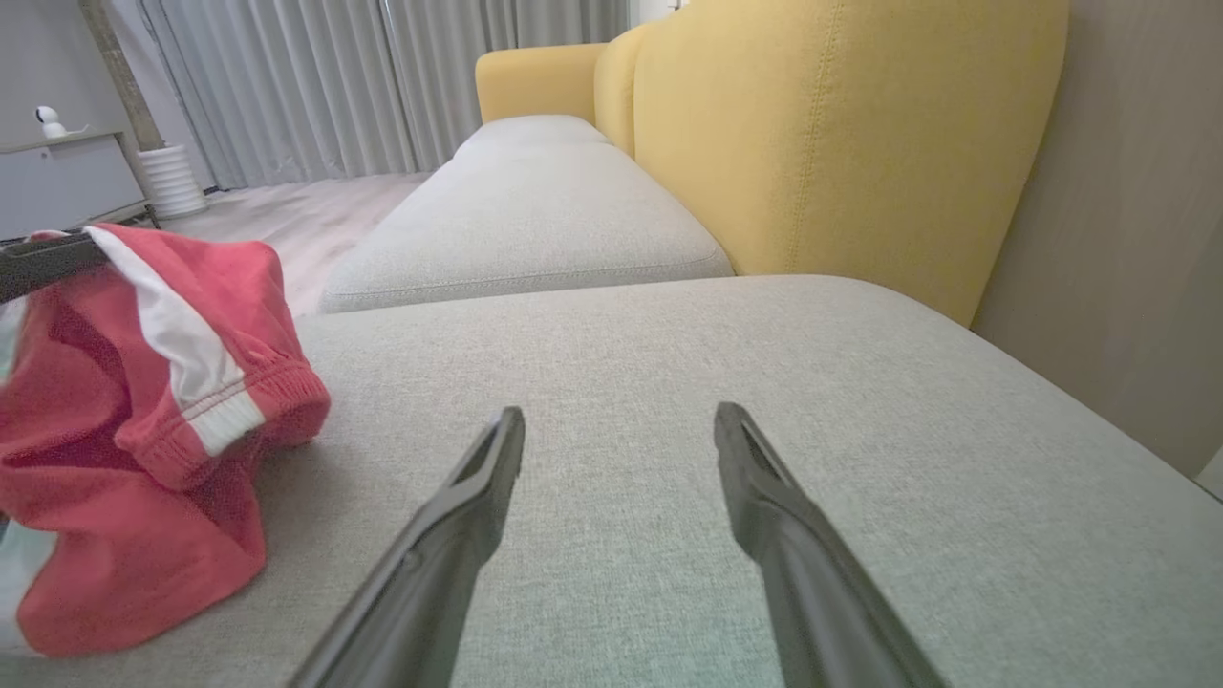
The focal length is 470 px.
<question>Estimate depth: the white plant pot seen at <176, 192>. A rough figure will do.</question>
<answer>~257 centimeters</answer>
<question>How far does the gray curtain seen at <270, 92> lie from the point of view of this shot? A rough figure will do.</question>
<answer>~305 centimeters</answer>
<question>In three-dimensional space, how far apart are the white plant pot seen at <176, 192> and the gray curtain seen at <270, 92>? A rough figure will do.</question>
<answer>~101 centimeters</answer>
